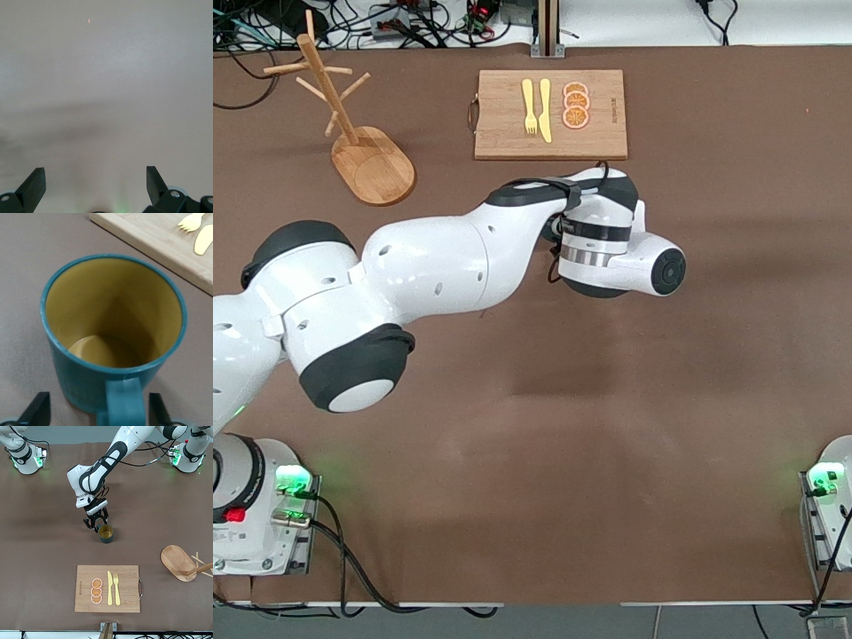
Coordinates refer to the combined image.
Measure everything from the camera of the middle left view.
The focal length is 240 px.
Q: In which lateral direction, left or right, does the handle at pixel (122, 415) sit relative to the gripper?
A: Right
